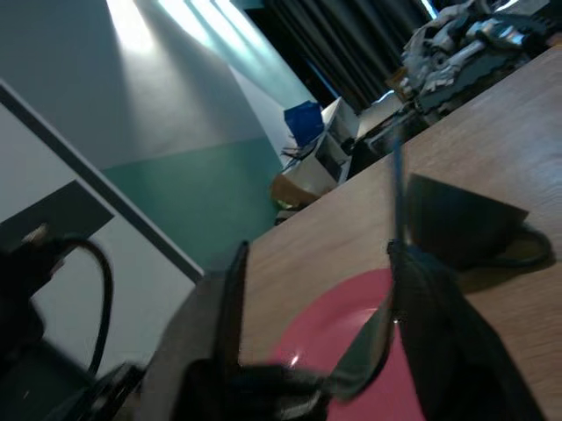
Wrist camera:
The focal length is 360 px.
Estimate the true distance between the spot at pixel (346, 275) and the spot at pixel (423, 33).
1.579 m

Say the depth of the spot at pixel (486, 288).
0.265 m

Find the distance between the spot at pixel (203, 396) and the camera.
0.067 m

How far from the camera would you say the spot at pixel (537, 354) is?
0.204 m

